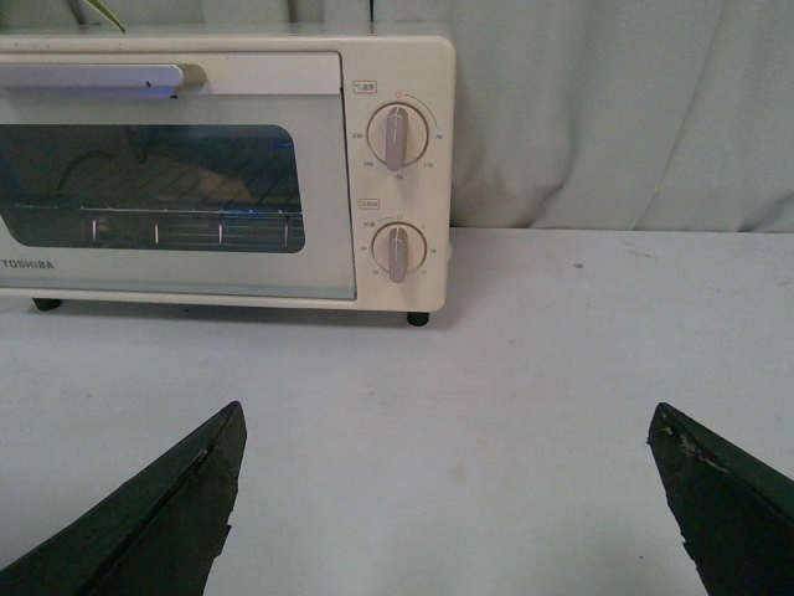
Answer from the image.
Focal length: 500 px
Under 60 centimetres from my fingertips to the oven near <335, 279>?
Yep.

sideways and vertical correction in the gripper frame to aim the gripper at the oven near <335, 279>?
5.4 centimetres left / 9.4 centimetres down.

